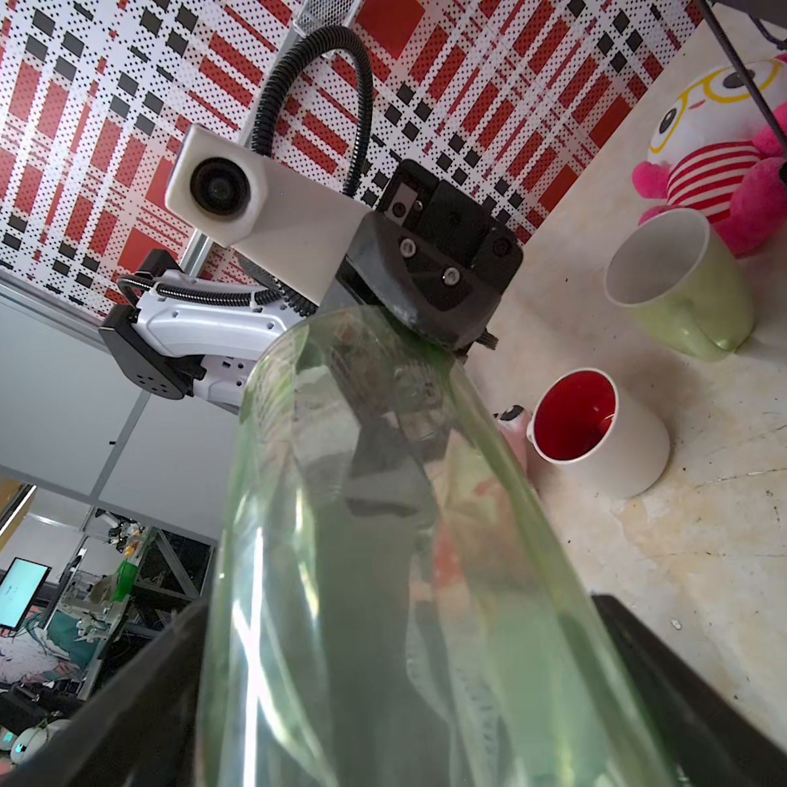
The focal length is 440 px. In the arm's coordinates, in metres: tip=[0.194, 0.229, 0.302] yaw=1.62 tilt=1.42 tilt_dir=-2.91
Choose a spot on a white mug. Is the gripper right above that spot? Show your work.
White mug: pixel (574, 411)
Spot straight below the gripper: (400, 638)
Error right in the image ≈ -0.032 m (measured in the arm's xy plane; from this camera angle, the point appears right of the landing spot)
Error up in the image ≈ 0.260 m
Image right, in the arm's axes = (cos(yaw), sin(yaw)) = (cos(1.62), sin(1.62)) = (-0.049, 0.999)
Image up, in the arm's axes = (-sin(yaw), cos(yaw)) = (-0.999, -0.049)
Move = error right × image right + error up × image up = -0.032 × (-0.049, 0.999) + 0.260 × (-0.999, -0.049) = (-0.258, -0.045) m
Goal = tip + move = (0.194, 0.229) + (-0.258, -0.045) = (-0.064, 0.184) m
Length of the move = √((-0.258)² + (-0.045)²) = 0.262 m
Lined up (within 0.02 m)? 0.262 ≥ 0.02, so no
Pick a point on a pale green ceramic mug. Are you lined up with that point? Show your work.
Pale green ceramic mug: pixel (696, 266)
Spot straight below the gripper: (400, 638)
Error right in the image ≈ 0.104 m
Error up in the image ≈ 0.249 m
Image right, in the arm's axes = (cos(yaw), sin(yaw)) = (cos(1.62), sin(1.62)) = (-0.049, 0.999)
Image up, in the arm's axes = (-sin(yaw), cos(yaw)) = (-0.999, -0.049)
Move = error right × image right + error up × image up = 0.104 × (-0.049, 0.999) + 0.249 × (-0.999, -0.049) = (-0.254, 0.092) m
Goal = tip + move = (0.194, 0.229) + (-0.254, 0.092) = (-0.060, 0.321) m
Length of the move = √((-0.254)² + 0.092²) = 0.270 m
Lined up (within 0.02 m)? 0.270 ≥ 0.02, so no
